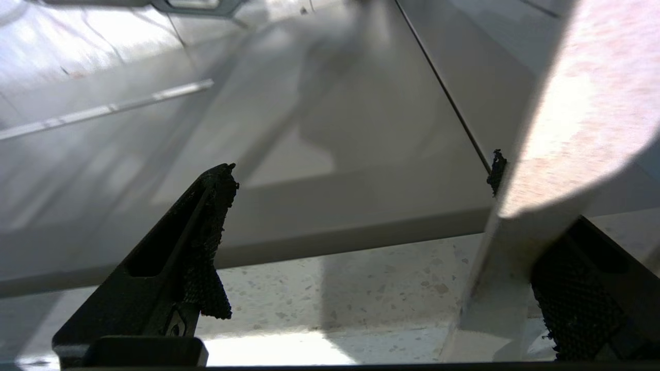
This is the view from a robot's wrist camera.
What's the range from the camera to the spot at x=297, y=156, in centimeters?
27.9
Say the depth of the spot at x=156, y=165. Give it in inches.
12.9
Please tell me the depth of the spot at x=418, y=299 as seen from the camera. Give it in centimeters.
12.5
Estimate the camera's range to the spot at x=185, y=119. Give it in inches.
15.9
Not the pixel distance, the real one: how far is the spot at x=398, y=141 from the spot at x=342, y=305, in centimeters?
16.4
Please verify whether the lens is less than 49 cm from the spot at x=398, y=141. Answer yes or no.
Yes.
